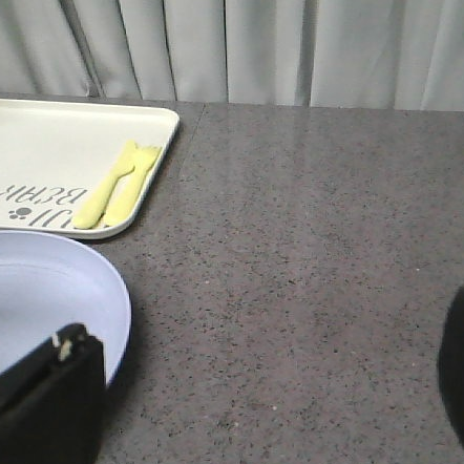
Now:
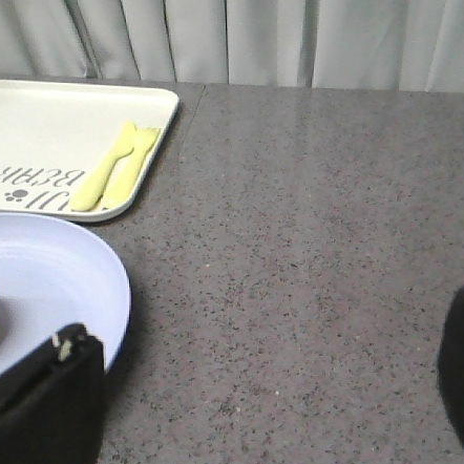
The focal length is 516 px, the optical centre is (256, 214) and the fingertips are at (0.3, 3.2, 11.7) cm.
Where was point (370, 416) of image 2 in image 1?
[365, 430]
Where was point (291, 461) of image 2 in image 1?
out of view
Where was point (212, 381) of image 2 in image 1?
[211, 396]
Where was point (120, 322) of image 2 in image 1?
[121, 338]
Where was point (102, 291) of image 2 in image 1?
[103, 307]
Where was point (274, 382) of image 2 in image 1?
[272, 397]
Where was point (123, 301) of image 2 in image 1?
[124, 317]
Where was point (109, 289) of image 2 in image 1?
[110, 305]
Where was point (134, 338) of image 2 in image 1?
[135, 354]
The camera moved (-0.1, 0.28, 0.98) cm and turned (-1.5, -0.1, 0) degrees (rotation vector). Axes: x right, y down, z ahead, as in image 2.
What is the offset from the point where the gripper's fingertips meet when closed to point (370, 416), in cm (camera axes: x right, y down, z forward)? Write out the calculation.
In image 1: (365, 430)
Lens distortion: small
Corrected for the turn = (365, 430) rotated by (1.5, 0.1, 0) degrees = (365, 414)
Parallax in x = 365 − 370 = -5 px, too small to triangulate
Depth by eye ≈ 30.1 cm
Right of the camera ≈ 6.5 cm
Down from the camera ≈ 11.7 cm
Offset = (right, down, depth) − fingertips = (6.5, 11.7, 30.1) − (0.3, 3.2, 11.7) = (6.2, 8.5, 18.4) cm
Would closing now pinch that exact spot? no
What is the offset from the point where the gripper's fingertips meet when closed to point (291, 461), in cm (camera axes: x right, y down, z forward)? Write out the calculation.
In image 1: out of view, so can't triangulate
Depth by eye ≈ 27.9 cm
Right of the camera ≈ 1.8 cm
Down from the camera ≈ 13.2 cm
Offset = (right, down, depth) − fingertips = (1.8, 13.2, 27.9) − (0.3, 3.2, 11.7) = (1.5, 10.0, 16.2) cm
Would closing now pinch that exact spot? no
